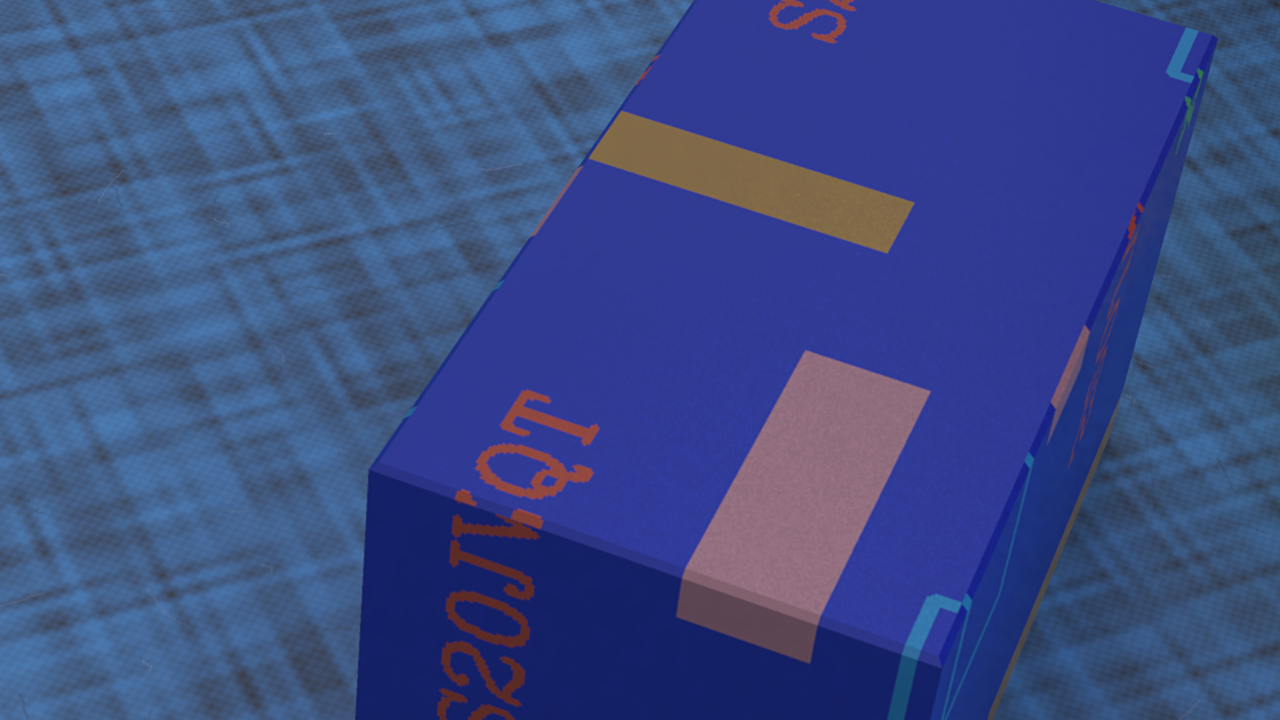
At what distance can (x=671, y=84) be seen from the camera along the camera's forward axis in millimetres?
393

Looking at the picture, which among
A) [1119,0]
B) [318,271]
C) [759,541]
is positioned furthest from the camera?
[1119,0]

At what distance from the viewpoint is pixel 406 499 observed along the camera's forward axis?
0.34m

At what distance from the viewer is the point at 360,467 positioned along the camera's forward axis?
0.44m

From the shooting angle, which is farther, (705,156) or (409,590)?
(705,156)

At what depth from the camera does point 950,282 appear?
0.37 meters

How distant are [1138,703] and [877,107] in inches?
3.66

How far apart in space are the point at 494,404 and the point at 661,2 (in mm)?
206

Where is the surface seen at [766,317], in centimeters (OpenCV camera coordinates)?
(1.5, -0.5, 36.0)

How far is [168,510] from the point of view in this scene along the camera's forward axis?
1.414ft

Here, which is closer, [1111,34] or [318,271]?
[1111,34]

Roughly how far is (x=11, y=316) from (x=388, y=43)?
3.67 inches

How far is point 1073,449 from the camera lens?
40.0cm

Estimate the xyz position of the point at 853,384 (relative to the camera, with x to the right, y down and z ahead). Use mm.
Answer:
(25, 3, 352)

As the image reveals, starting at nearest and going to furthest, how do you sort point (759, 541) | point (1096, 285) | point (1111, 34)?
point (759, 541) < point (1096, 285) < point (1111, 34)

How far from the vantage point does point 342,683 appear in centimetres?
41.0

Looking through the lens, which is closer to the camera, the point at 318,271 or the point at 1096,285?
the point at 1096,285

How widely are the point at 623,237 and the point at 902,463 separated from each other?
0.05 meters

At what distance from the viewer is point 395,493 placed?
336 mm

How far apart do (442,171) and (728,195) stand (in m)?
0.13

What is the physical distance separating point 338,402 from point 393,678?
0.10 meters

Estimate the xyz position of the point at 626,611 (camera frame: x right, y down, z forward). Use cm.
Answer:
(-0.1, 2.7, 33.3)

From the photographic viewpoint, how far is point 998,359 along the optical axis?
35.8 cm
